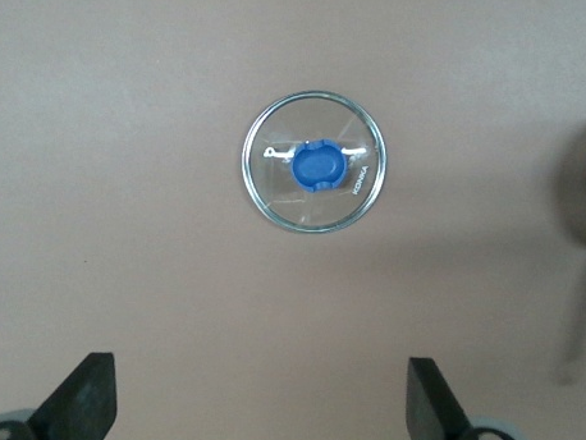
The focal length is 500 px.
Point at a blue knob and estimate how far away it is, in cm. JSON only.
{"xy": [319, 161], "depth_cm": 54.6}
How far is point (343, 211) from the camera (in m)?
0.611
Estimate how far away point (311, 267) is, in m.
0.619
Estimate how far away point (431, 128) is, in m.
0.603
